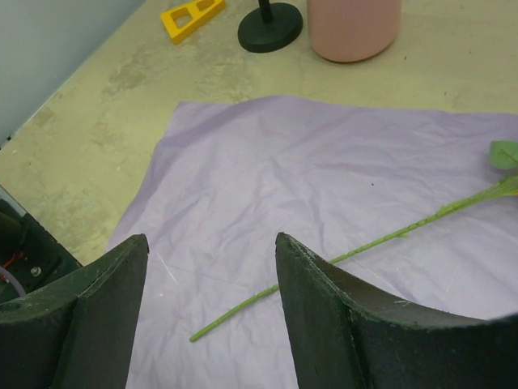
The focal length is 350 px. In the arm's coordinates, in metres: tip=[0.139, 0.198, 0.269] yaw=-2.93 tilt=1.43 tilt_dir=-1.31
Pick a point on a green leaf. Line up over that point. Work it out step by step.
Green leaf: at (509, 153)
Where the gripper would land: (293, 365)
Gap right in the image ≈ 0.241 m
Gap up in the image ≈ 0.169 m
Image right, in the arm's axes = (cos(yaw), sin(yaw)) = (cos(-2.93), sin(-2.93)) = (-0.978, -0.210)
Image up, in the arm's axes = (-sin(yaw), cos(yaw)) = (0.210, -0.978)
Move = gap right × image right + gap up × image up = 0.241 × (-0.978, -0.210) + 0.169 × (0.210, -0.978) = (-0.200, -0.216) m
Goal = tip + move = (0.139, 0.198) + (-0.200, -0.216) = (-0.061, -0.018) m
Distance to move = √((-0.200)² + (-0.216)²) = 0.294 m
Lined up before moving (within 0.02 m)? 0.294 ≥ 0.02, so no
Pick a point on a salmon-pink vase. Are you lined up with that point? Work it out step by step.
Salmon-pink vase: at (352, 24)
Where the gripper would land: (293, 365)
Gap right in the image ≈ 0.140 m
Gap up in the image ≈ 0.381 m
Image right, in the arm's axes = (cos(yaw), sin(yaw)) = (cos(-2.93), sin(-2.93)) = (-0.978, -0.210)
Image up, in the arm's axes = (-sin(yaw), cos(yaw)) = (0.210, -0.978)
Move = gap right × image right + gap up × image up = 0.140 × (-0.978, -0.210) + 0.381 × (0.210, -0.978) = (-0.057, -0.402) m
Goal = tip + move = (0.139, 0.198) + (-0.057, -0.402) = (0.082, -0.204) m
Distance to move = √((-0.057)² + (-0.402)²) = 0.406 m
Lined up (within 0.02 m)? 0.406 ≥ 0.02, so no
